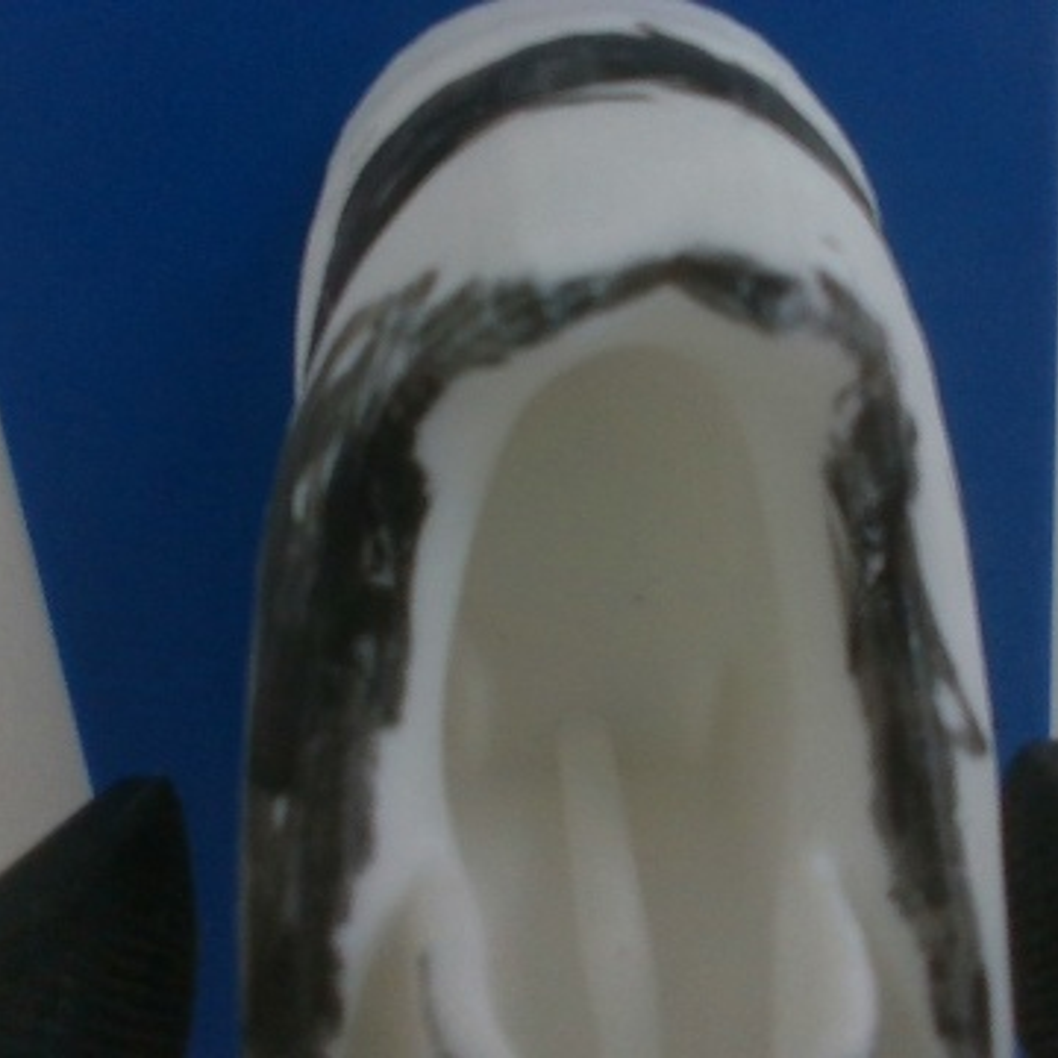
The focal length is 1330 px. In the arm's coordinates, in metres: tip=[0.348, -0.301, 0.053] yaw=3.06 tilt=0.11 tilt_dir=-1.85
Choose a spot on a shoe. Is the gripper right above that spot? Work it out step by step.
Shoe: pixel (618, 706)
Spot straight below the gripper: (584, 714)
Error right in the picture: about 0.000 m
Error up in the picture: about 0.027 m
Picture right, in the arm's axes = (cos(yaw), sin(yaw)) = (cos(3.06), sin(3.06)) = (-0.997, 0.082)
Picture up, in the arm's axes = (-sin(yaw), cos(yaw)) = (-0.082, -0.997)
Move = error right * picture right + error up * picture up = 0.000 * (-0.997, 0.082) + 0.027 * (-0.082, -0.997) = (-0.002, -0.027) m
New position = tip + move = (0.348, -0.301) + (-0.002, -0.027) = (0.346, -0.328) m
Length of the move = sqrt((-0.002)^2 + (-0.027)^2) = 0.027 m
Lined up (within 0.02 m)? 0.027 >= 0.02, so no
